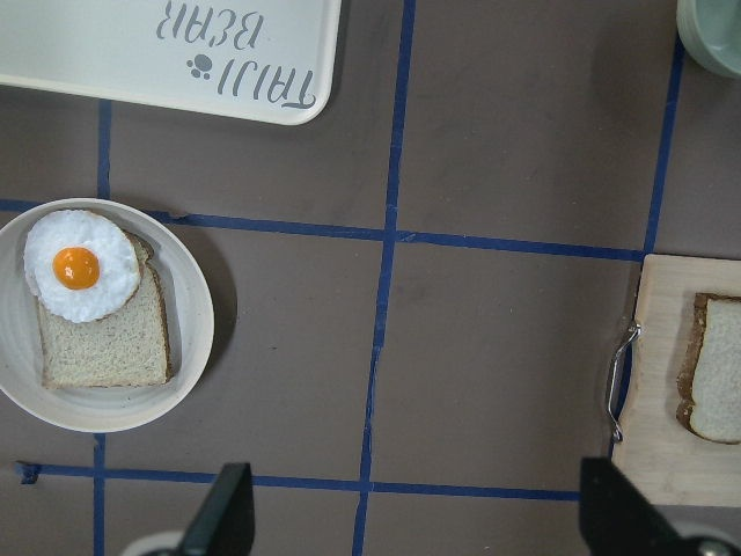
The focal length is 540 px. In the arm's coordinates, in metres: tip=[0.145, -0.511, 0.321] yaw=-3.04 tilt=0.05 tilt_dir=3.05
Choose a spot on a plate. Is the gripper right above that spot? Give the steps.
Plate: pixel (88, 410)
Spot straight below the gripper: (369, 306)
Gap right in the picture: about -0.248 m
Gap up in the picture: about -0.087 m
Picture right, in the arm's axes = (cos(yaw), sin(yaw)) = (cos(-3.04), sin(-3.04)) = (-0.995, -0.101)
Picture up, in the arm's axes = (-sin(yaw), cos(yaw)) = (0.101, -0.995)
Move = gap right * picture right + gap up * picture up = -0.248 * (-0.995, -0.101) + (-0.087) * (0.101, -0.995) = (0.238, 0.112) m
Target = tip + move = (0.145, -0.511) + (0.238, 0.112) = (0.383, -0.399) m
Length of the move = sqrt(0.238^2 + 0.112^2) = 0.263 m
Lined up (within 0.02 m)? 0.263 >= 0.02, so no
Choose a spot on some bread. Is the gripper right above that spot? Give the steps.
Bread: pixel (709, 411)
Spot straight below the gripper: (369, 306)
Gap right in the picture: about 0.311 m
Gap up in the picture: about -0.103 m
Picture right, in the arm's axes = (cos(yaw), sin(yaw)) = (cos(-3.04), sin(-3.04)) = (-0.995, -0.101)
Picture up, in the arm's axes = (-sin(yaw), cos(yaw)) = (0.101, -0.995)
Move = gap right * picture right + gap up * picture up = 0.311 * (-0.995, -0.101) + (-0.103) * (0.101, -0.995) = (-0.320, 0.071) m
Target = tip + move = (0.145, -0.511) + (-0.320, 0.071) = (-0.175, -0.440) m
Length of the move = sqrt((-0.320)^2 + 0.071^2) = 0.328 m
Lined up (within 0.02 m)? 0.328 >= 0.02, so no
